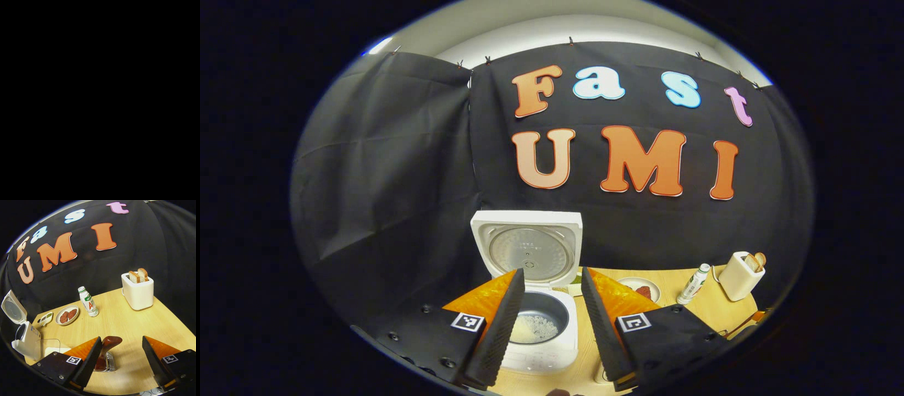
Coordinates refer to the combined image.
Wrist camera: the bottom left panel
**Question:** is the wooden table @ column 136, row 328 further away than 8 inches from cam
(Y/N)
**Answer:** Y.

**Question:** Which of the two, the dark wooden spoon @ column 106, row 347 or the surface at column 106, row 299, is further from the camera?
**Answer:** The surface at column 106, row 299.

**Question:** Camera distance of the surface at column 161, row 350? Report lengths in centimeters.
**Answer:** Around 7.0 centimeters.

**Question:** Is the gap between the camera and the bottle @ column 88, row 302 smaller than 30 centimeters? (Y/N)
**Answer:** N.

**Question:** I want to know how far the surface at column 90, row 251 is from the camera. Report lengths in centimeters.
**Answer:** Around 60.6 centimeters.

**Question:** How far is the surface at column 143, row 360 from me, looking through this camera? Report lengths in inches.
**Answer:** Around 7.5 inches.

